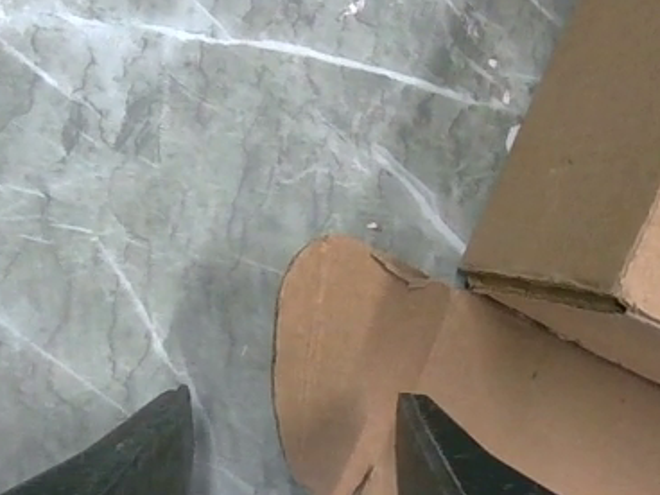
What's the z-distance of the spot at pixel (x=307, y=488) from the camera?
6.6 inches
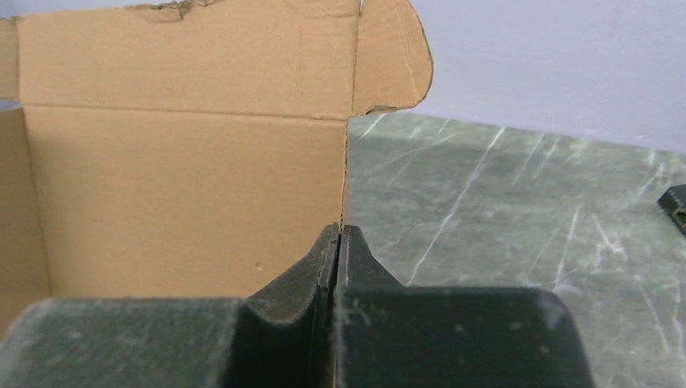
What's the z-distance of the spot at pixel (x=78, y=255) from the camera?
10.6 inches
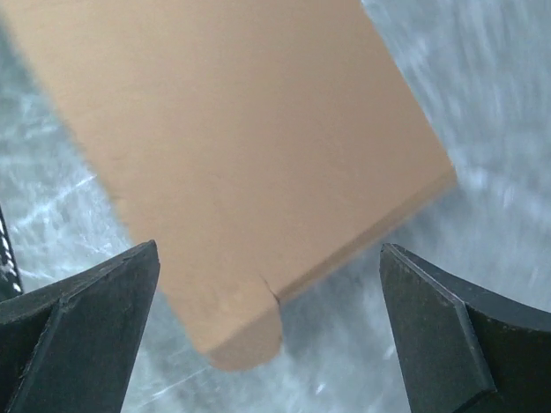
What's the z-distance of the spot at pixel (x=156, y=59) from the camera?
11.7 inches
